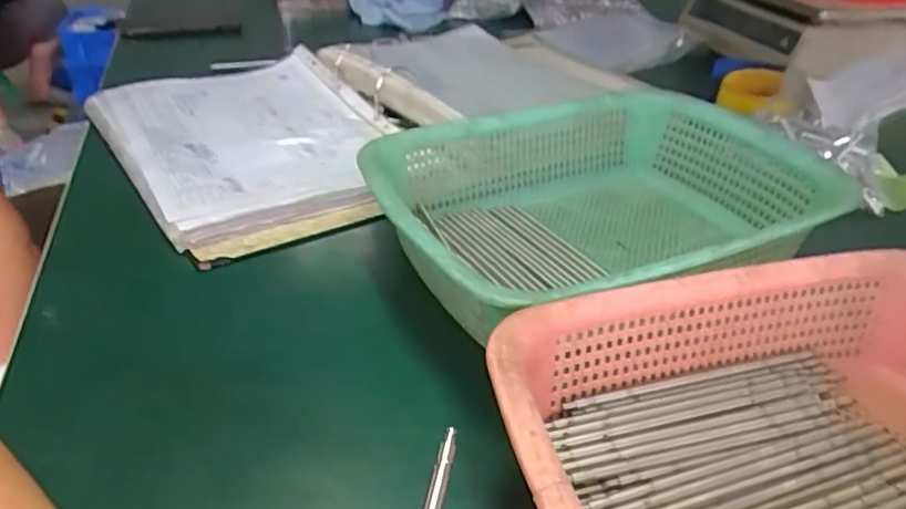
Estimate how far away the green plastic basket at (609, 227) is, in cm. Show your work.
Endpoints: (426, 287), (843, 170)
Real span ≈ 31.5 cm
Span in the image = sqrt((843 - 426)^2 + (287 - 170)^2) = 433 px
Focal length ≈ 630 px
Depth = focal length * real span / span in the image = 630 * 31.5 / 433 = 45.8 cm
